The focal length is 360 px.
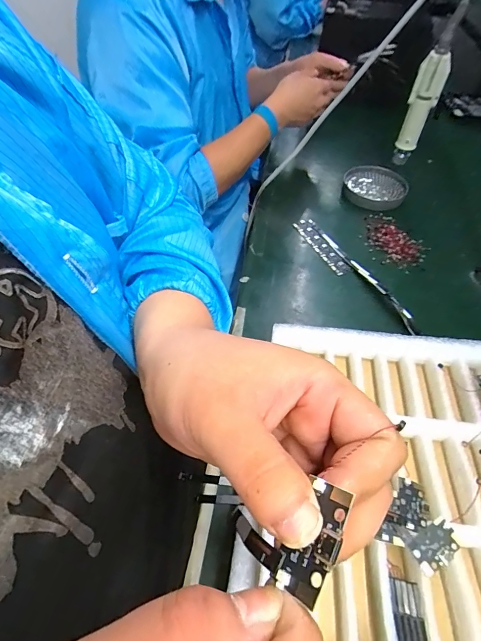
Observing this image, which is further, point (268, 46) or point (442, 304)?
point (268, 46)

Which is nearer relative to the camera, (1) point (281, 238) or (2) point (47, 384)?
(2) point (47, 384)

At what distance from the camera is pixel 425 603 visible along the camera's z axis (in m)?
0.226

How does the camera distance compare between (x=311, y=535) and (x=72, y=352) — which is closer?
(x=311, y=535)

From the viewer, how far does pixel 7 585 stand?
17.7 cm

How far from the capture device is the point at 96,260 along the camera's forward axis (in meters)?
0.192

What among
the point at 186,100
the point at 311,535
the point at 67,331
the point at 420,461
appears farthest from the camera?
the point at 186,100

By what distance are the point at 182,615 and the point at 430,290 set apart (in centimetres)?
56.9

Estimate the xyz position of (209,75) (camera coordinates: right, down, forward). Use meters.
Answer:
(-0.052, -0.412, 0.604)

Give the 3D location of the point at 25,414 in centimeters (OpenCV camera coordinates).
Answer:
(-10.4, 4.6, 17.4)

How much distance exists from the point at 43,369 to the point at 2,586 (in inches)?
4.15

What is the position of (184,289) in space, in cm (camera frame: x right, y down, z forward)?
(-3.7, -2.1, 23.9)

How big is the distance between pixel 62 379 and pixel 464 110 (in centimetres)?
134.6

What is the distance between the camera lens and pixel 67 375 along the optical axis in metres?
0.196

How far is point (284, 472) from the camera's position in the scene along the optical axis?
122 mm

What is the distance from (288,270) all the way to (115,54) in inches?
15.58

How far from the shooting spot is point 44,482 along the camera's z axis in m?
0.198

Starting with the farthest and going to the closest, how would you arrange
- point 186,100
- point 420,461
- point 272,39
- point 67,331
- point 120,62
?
point 272,39 > point 186,100 > point 120,62 > point 420,461 > point 67,331

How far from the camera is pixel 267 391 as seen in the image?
151mm

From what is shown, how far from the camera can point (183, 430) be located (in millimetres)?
145

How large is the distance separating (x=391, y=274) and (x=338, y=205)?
0.189m

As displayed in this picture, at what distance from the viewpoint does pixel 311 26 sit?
1298mm

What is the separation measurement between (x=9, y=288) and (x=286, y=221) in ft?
1.701
